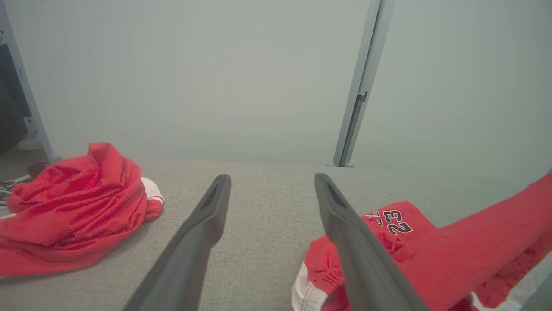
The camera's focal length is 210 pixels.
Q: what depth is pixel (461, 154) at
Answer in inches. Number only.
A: 30.8
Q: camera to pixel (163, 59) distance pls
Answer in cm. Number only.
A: 56.6
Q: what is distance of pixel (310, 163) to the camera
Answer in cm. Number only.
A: 74.7
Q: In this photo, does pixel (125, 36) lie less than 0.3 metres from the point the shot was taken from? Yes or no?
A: No.
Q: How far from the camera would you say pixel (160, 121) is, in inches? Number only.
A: 24.8
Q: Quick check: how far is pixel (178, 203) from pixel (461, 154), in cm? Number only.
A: 96.6
